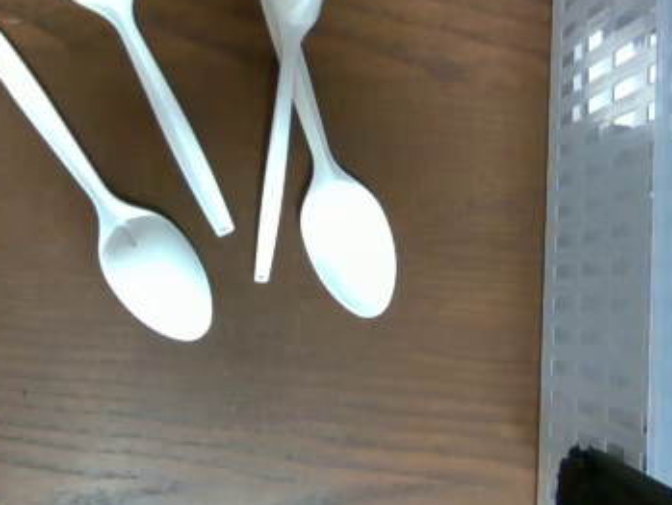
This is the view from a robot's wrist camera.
Query: the point at (387, 114) vs the point at (85, 490), which is further away
Result: The point at (387, 114) is the more distant one.
Query: The point at (488, 164) is how far from the camera?
Result: Depth: 29.6 centimeters.
Query: Need depth of the point at (72, 26) from the camera.
Result: About 25.6 centimeters.
Query: depth of the point at (272, 480)
Result: Roughly 26.3 centimeters from the viewpoint.
Query: what depth is the point at (230, 39) at
Result: Approximately 27.2 centimeters.
Query: Can you estimate how far the point at (85, 490) is from the point at (230, 39)?
Result: Roughly 20.1 centimeters.
